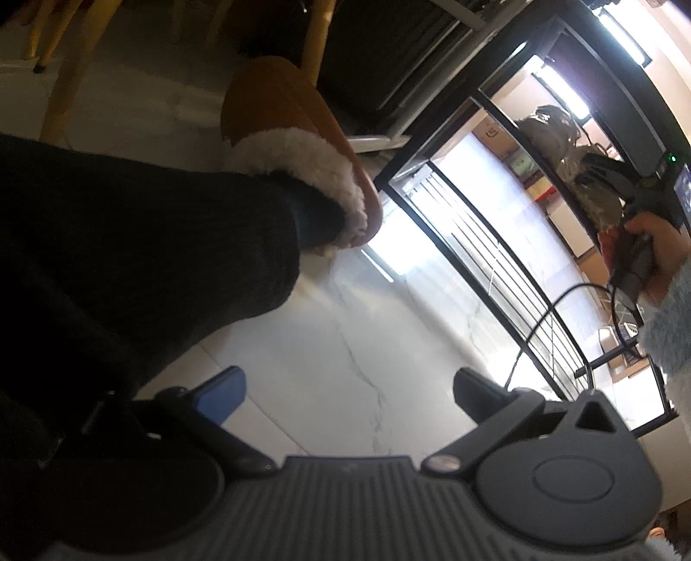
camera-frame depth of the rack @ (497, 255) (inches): 30.1
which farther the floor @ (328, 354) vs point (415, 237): point (415, 237)
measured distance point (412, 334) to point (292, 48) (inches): 27.6
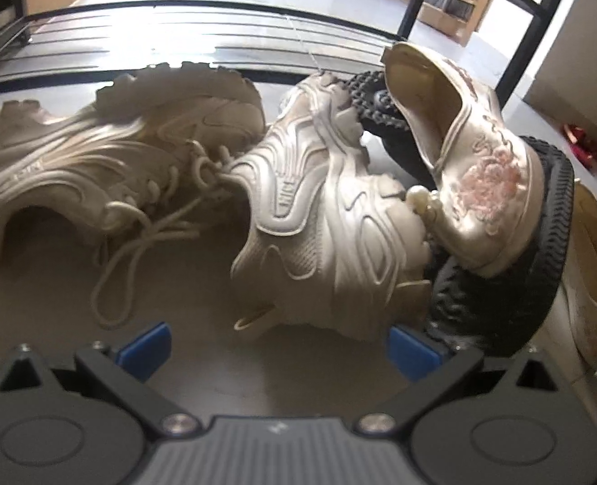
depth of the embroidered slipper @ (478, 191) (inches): 6.5
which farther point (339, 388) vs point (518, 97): point (518, 97)
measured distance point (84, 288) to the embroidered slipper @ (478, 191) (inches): 9.9
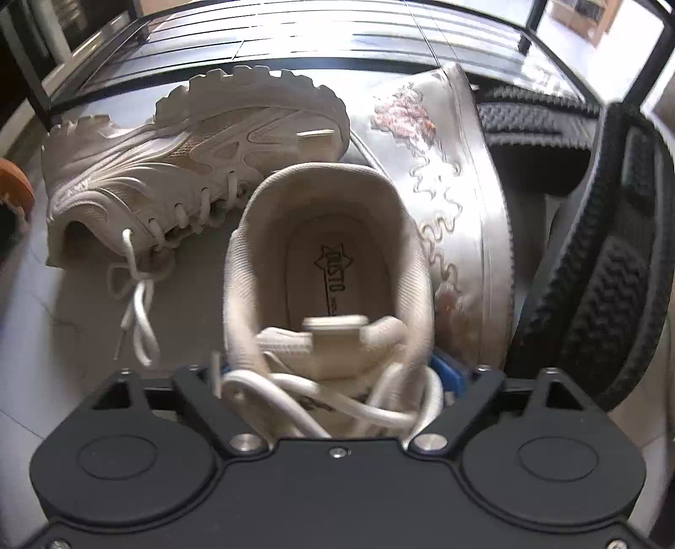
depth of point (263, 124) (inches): 6.6
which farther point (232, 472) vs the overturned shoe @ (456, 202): overturned shoe @ (456, 202)
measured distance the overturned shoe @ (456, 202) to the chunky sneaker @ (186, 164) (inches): 5.9
